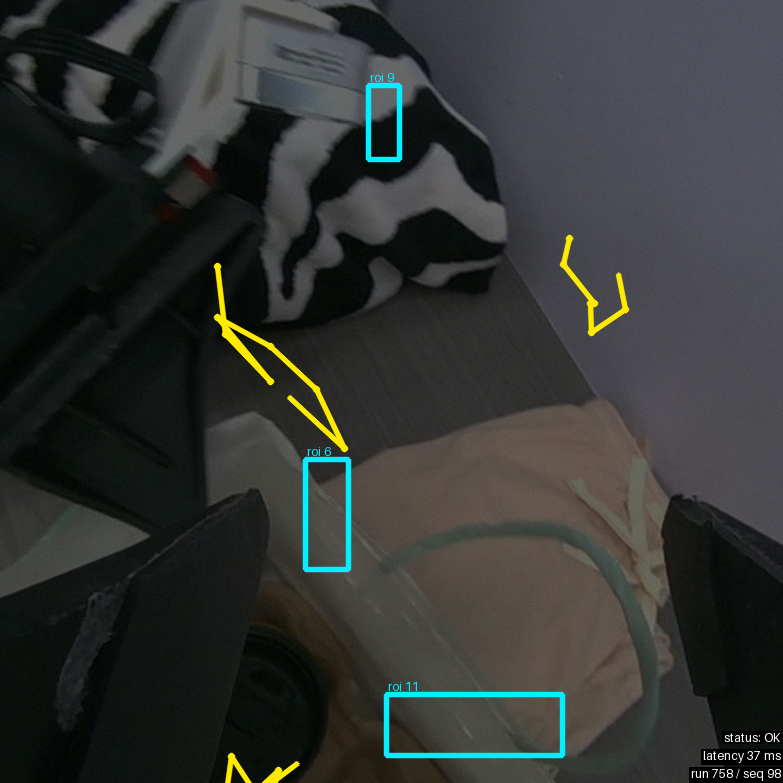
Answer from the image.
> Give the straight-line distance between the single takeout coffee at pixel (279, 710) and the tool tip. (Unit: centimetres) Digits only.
24.1
